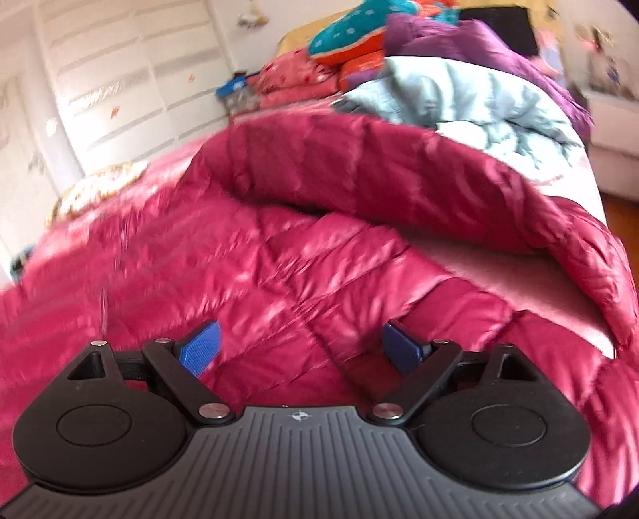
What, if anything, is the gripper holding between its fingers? The gripper is open and is not holding anything between its fingers.
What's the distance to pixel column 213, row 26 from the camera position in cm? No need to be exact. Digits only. 196
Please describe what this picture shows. A black gripper with blue pads is positioned in front of a shiny crimson quilted puffer garment spread over a bed, with colorful pillows and folded fabrics piled behind it and white furniture in the background.
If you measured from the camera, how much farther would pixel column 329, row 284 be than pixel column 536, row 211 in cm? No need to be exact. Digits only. 8
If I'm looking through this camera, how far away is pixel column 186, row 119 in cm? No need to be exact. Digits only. 214
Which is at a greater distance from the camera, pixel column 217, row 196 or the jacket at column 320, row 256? pixel column 217, row 196
